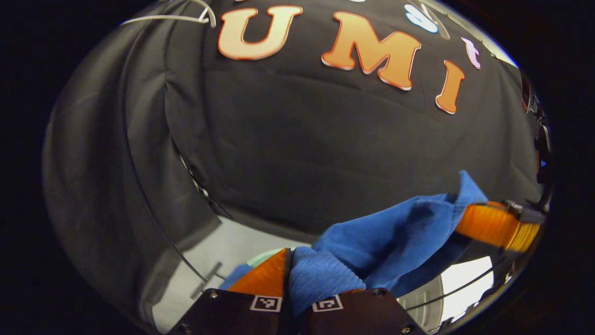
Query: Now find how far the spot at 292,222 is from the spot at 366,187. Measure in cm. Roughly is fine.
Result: 45 cm.
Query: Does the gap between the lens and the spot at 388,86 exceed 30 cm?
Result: Yes.
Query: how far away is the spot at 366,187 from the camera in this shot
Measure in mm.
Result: 724 mm.
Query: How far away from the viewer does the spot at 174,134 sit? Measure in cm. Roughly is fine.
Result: 62 cm.
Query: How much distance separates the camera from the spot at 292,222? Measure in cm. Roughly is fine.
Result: 89 cm.
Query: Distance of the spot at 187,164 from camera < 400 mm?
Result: No.
